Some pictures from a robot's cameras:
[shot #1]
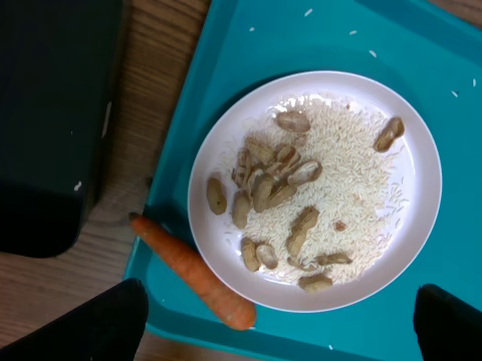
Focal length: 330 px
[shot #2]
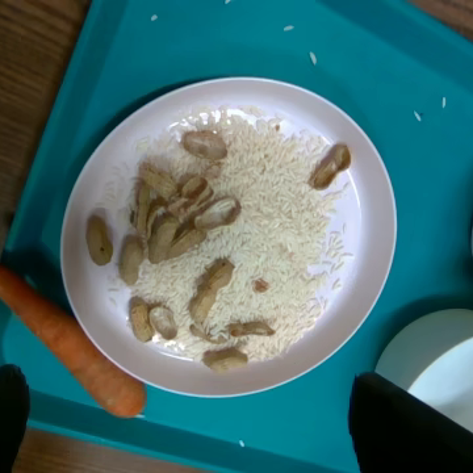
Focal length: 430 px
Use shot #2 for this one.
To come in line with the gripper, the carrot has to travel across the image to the right.
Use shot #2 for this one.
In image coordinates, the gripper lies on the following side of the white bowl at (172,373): right.
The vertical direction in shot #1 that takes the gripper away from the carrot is up.
